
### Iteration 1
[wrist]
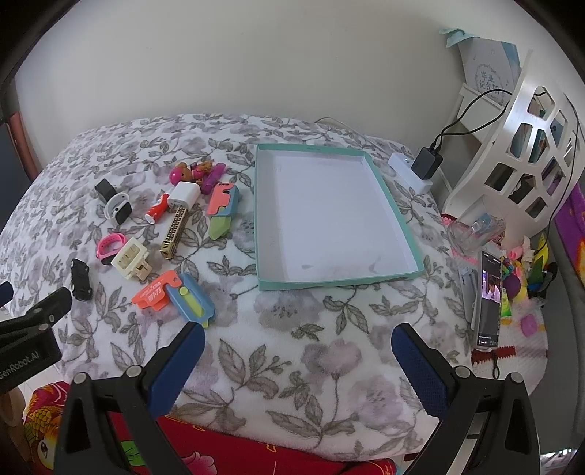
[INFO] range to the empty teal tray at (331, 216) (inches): 13.7
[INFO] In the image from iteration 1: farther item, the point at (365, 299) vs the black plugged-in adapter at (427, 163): black plugged-in adapter at (427, 163)

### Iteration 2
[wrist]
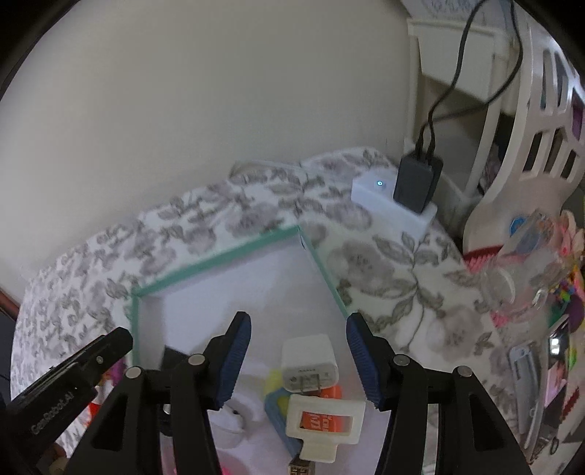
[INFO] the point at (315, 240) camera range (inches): 10.7
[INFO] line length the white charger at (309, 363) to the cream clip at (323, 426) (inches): 1.9

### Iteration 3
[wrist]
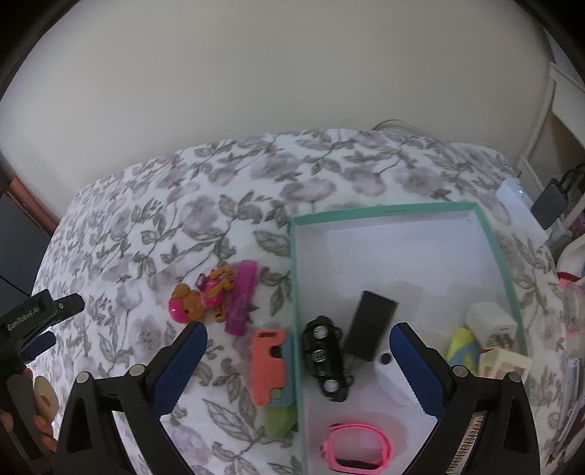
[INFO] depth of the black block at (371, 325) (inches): 6.2
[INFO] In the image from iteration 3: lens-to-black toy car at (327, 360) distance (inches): 6.2
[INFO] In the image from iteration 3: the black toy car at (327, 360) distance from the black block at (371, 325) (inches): 1.7

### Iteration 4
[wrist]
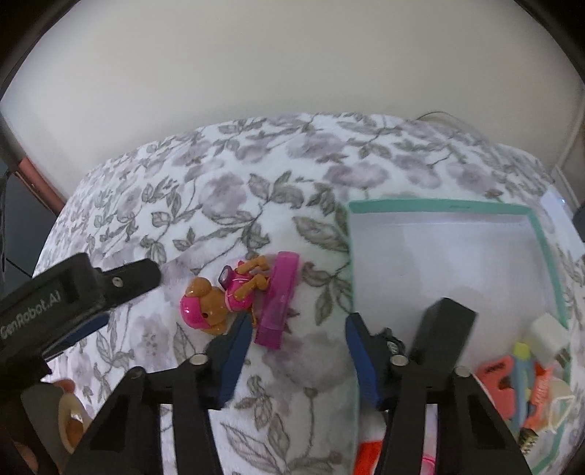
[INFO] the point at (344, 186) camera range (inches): 8.6
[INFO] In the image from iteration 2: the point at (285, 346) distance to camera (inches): 7.2

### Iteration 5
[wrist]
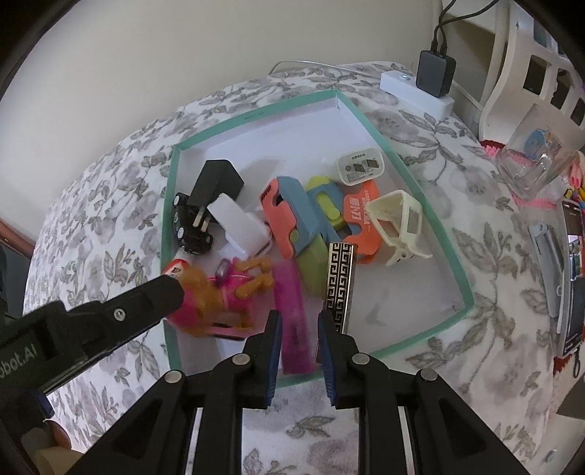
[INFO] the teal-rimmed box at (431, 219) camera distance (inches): 6.0
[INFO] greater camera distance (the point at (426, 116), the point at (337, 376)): point at (426, 116)
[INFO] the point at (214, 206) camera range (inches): 6.5
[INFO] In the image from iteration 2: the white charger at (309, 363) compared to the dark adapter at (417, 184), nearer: white charger
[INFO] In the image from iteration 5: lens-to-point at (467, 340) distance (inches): 5.3
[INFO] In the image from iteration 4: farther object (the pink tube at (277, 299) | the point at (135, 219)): point at (135, 219)
